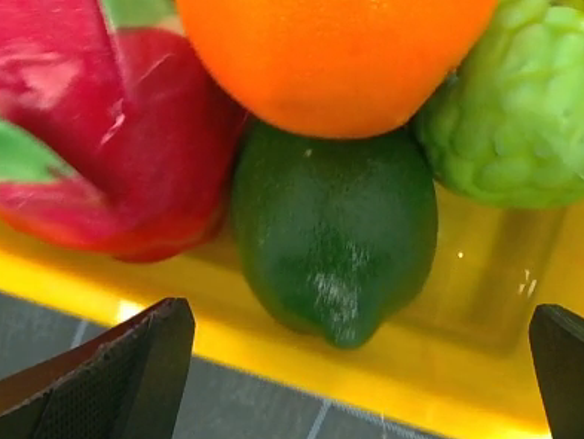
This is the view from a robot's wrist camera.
Prompt: Which way would a fan aimed from the dragon fruit at (54, 87) at the bumpy green fruit at (540, 121) push the air, right or left as seen by the camera?
Response: right

Prompt: In the camera's image, would moving the dragon fruit at (54, 87) straight to the left head it toward the bumpy green fruit at (540, 121)?
Response: no

Prompt: Would the yellow tray at (448, 371) be on the left or right hand side of a person facing the camera head-on?
Response: left

